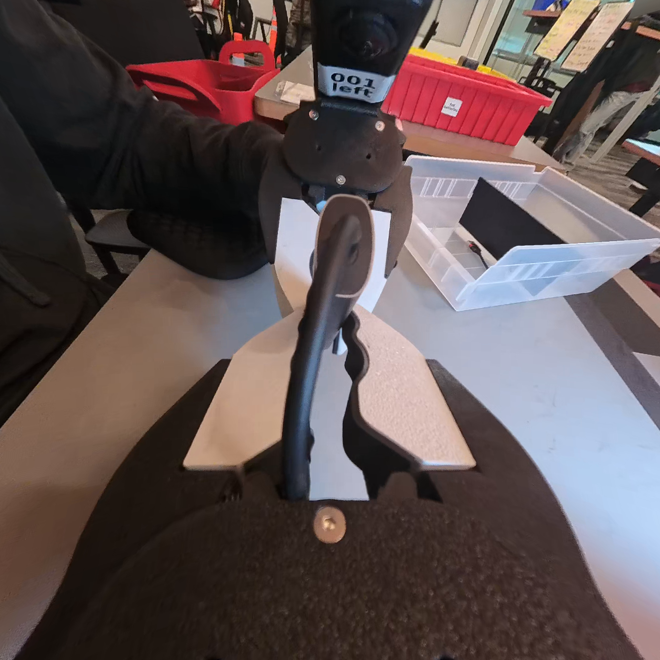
The z-distance from the camera to the spot at <67, 109> is 25.2 centimeters.
The estimated depth of the spot at <561, 302> from the camera is 39.8 centimeters.
As far as I can tell, the spot at <652, 393> is 31.2 centimeters from the camera.
A straight line from the spot at <67, 109> to the spot at <561, 302> would be 61.2 centimeters long.
In the depth comparison of the spot at <363, 265> and the spot at <230, 342>, the closer one is the spot at <363, 265>.
Seen from the camera, the spot at <4, 234> lies at a depth of 20.6 centimeters.
The spot at <139, 91> is at a depth of 29.2 centimeters.
distance from the spot at <652, 393> to the spot at <230, 342> is roughly 46.3 centimeters
